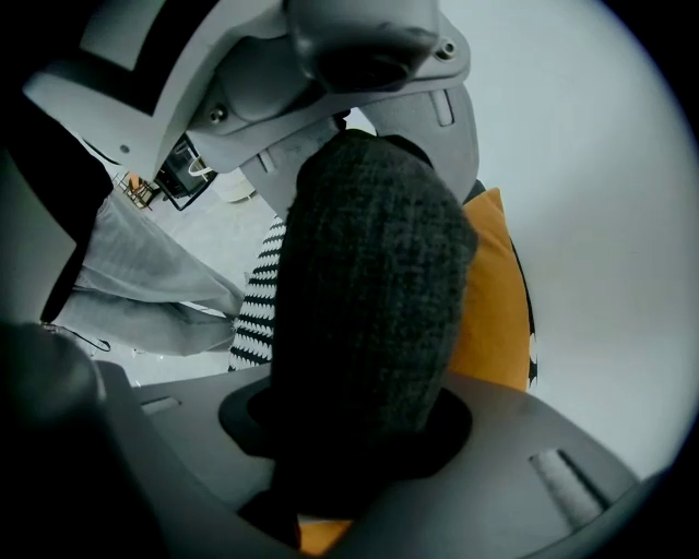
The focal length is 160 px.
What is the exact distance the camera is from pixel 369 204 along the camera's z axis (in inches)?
3.10

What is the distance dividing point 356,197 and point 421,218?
3.5 cm

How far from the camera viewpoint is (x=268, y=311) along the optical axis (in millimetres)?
455

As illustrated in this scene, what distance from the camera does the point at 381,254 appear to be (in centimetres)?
7.8

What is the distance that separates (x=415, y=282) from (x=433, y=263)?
0.044ft

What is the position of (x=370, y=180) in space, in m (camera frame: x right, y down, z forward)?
(0.011, -0.051, 0.079)

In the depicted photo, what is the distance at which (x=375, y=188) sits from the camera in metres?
0.079

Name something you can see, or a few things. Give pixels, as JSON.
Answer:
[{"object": "fabric", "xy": [366, 307]}]

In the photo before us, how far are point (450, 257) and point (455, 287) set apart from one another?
0.017 meters

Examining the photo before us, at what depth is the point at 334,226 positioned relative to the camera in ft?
0.261

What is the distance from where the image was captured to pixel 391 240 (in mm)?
78

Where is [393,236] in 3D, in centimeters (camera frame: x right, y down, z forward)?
(2.1, -2.0, 7.8)

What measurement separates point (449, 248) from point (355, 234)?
0.164 ft

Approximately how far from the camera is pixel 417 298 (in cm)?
7.8

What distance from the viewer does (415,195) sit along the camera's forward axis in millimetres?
78
